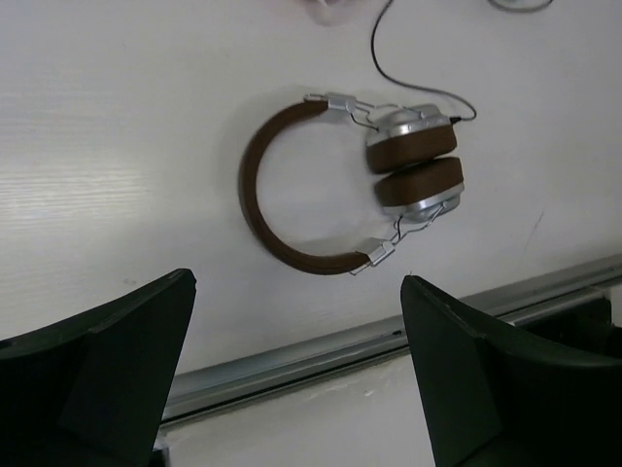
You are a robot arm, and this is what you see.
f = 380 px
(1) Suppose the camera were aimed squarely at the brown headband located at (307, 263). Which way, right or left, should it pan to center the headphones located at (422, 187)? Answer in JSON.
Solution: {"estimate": "right"}
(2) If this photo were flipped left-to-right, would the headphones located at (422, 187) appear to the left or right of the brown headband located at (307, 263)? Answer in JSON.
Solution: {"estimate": "left"}
